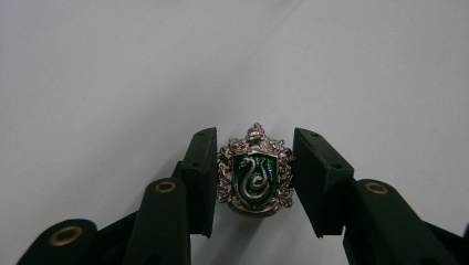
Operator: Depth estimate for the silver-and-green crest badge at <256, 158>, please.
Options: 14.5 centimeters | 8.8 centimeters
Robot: 8.8 centimeters
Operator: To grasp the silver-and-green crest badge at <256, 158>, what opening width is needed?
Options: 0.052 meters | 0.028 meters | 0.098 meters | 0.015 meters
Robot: 0.028 meters
